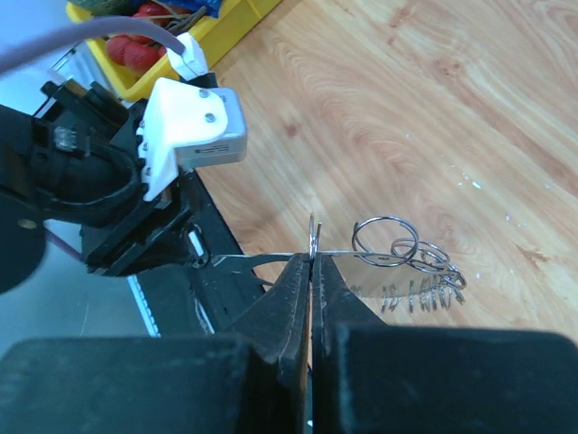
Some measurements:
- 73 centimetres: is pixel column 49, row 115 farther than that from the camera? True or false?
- False.
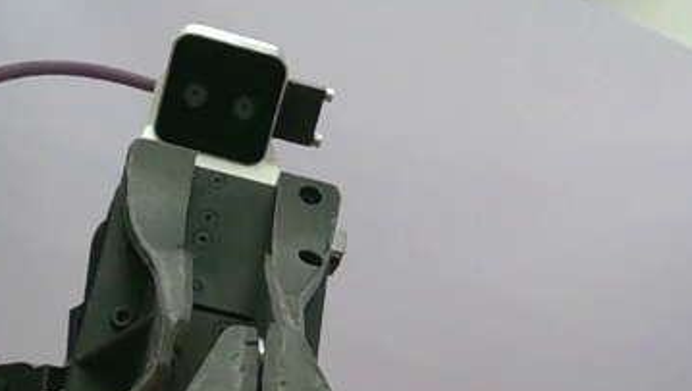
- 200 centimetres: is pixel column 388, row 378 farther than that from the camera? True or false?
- False.
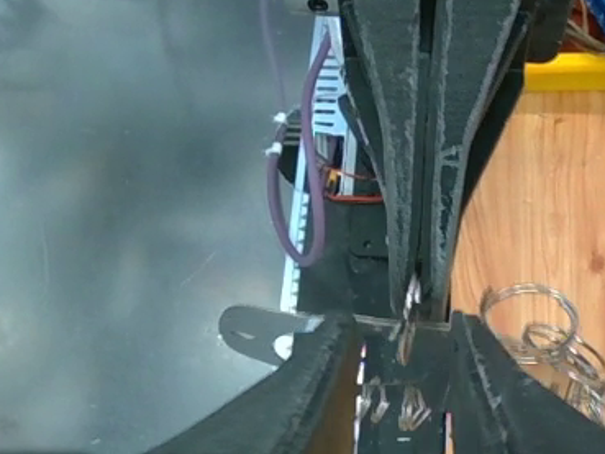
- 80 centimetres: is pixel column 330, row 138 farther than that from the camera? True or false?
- False.
